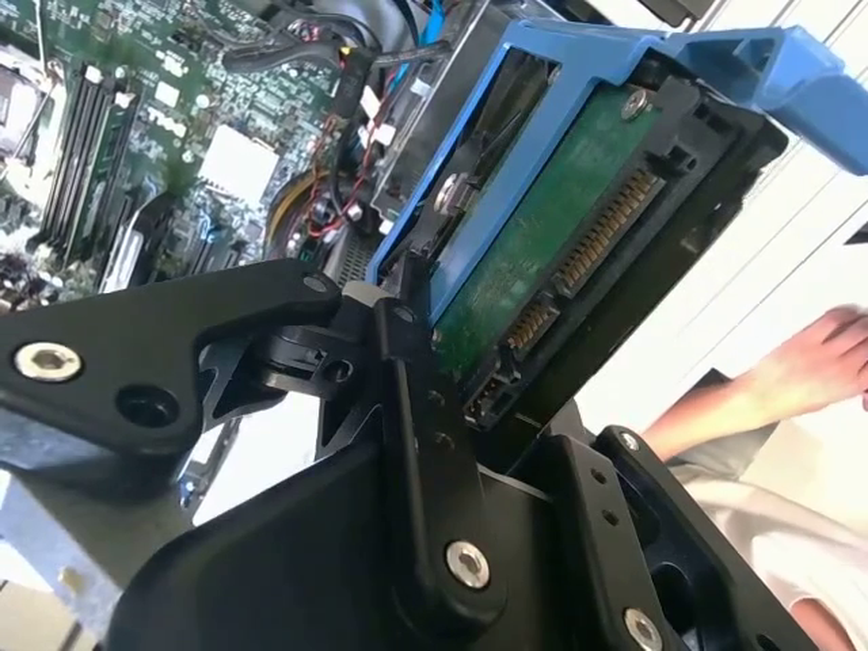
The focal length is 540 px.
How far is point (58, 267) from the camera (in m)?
0.41
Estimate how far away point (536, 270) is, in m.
0.11
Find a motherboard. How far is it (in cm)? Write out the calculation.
Pixel: (164, 149)
Edge pixels: (30, 150), (313, 150)
Apparent size = 313 - 30 = 283 px
Actual size ~ 20.1 cm
Distance = focal length * actual size / apparent size = 540 * 20.1 / 283 = 38.4 cm
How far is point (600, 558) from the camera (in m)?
0.08
